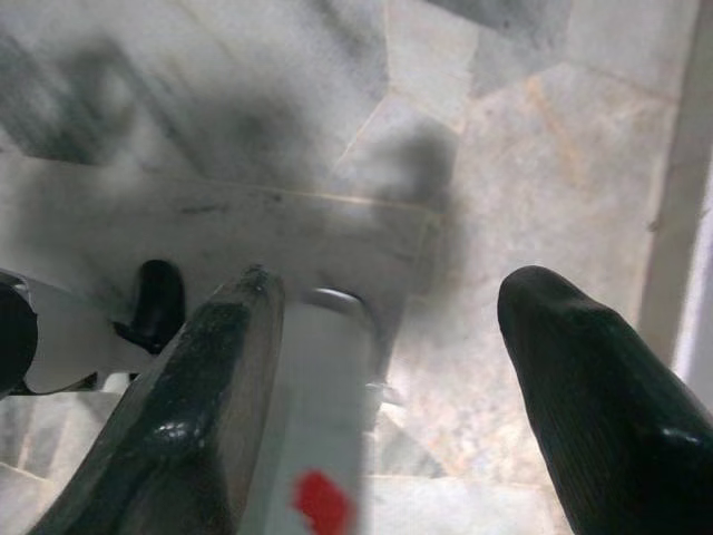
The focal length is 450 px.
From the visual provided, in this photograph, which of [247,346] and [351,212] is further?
[351,212]

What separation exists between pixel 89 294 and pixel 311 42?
0.48m

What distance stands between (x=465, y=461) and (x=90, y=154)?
68.7cm

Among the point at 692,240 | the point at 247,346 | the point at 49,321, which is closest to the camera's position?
the point at 247,346

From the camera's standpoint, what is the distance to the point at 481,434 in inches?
25.02

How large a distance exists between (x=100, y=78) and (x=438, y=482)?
0.75m

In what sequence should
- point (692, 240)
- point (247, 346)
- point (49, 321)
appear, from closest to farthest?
1. point (247, 346)
2. point (49, 321)
3. point (692, 240)

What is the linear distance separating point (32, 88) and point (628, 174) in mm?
857

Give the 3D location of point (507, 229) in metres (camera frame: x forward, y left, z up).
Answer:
(0.638, -0.213, 0.046)

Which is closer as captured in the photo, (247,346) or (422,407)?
(247,346)

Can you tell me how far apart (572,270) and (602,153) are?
0.555 feet

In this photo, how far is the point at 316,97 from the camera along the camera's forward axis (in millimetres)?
645

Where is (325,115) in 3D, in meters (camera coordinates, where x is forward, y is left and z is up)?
(0.644, 0.042, 0.207)

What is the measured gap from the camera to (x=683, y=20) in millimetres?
636

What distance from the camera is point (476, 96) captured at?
641mm

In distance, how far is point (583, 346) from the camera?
68mm

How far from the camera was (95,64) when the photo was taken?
65.6 cm

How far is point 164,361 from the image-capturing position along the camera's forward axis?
6.3cm

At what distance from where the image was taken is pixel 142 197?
0.65 m

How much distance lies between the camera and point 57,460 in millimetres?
654

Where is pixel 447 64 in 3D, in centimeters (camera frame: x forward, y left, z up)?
(64.2, -13.0, 27.9)

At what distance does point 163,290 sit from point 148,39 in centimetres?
36.1

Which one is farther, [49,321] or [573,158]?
[573,158]
